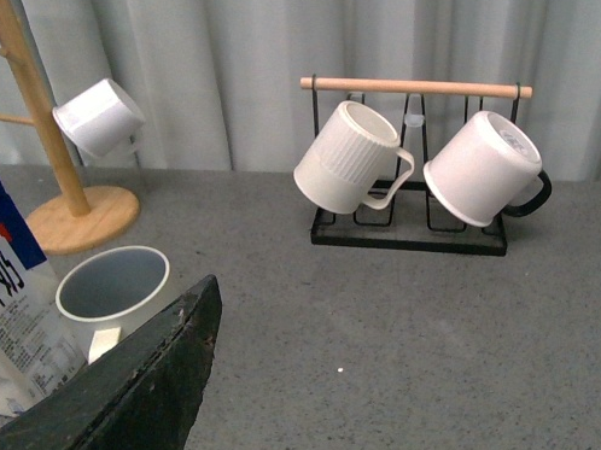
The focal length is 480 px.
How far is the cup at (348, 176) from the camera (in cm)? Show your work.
Physical size ≈ 11.6 cm
Opposite edges: (325, 209), (388, 121)
Apparent size = √((388 − 325)² + (209 − 121)²) = 108 px
Depth = focal length × physical size ÷ apparent size = 480 × 11.6 ÷ 108 = 51.6 cm
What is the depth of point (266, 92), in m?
0.650
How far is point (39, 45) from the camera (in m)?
0.601
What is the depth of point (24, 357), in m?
0.330
